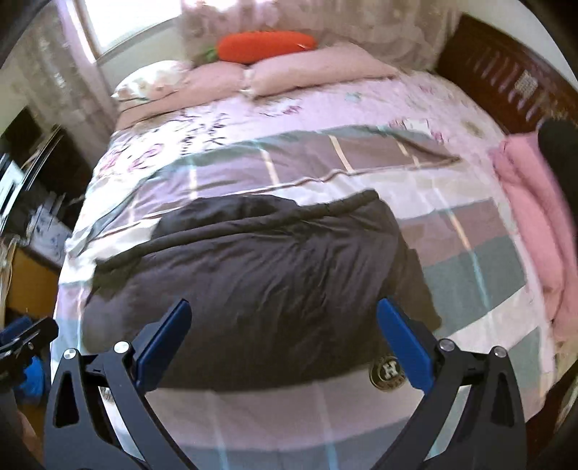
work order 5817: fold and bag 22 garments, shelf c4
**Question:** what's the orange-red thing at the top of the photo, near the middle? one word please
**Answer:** pillow

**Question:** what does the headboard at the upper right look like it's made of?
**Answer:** it looks like it's made of dark, polished wood.

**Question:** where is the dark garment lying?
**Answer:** it's spread out on a bed with a striped cover.

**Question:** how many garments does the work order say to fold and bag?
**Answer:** 22 garments

**Question:** How far does the round logo badge at pixel (x=386, y=372) lie from the point of view of this shot? [mm] Digits only.
**Answer:** 300

**Question:** Compute the norm of the vector from the round logo badge at pixel (x=386, y=372) to the spot at pixel (x=316, y=247). [mm] Digits only.
**Answer:** 257

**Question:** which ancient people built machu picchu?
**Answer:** the inca

